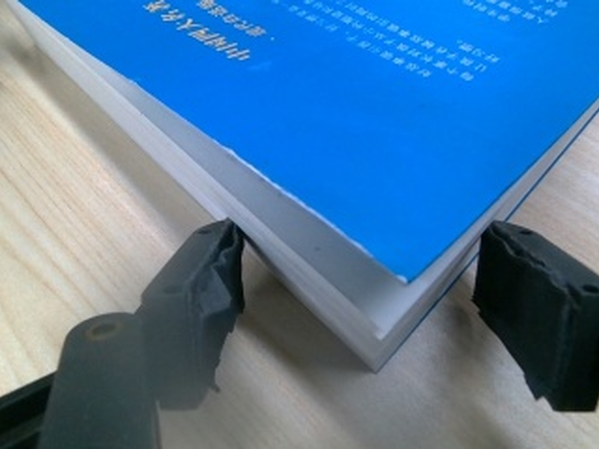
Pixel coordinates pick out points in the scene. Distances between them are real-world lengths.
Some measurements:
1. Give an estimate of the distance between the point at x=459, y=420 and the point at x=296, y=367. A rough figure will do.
I'd say 41 millimeters.
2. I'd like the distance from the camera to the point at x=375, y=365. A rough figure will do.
Around 96 millimeters.
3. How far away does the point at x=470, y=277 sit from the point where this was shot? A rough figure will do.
It's about 102 millimeters away.
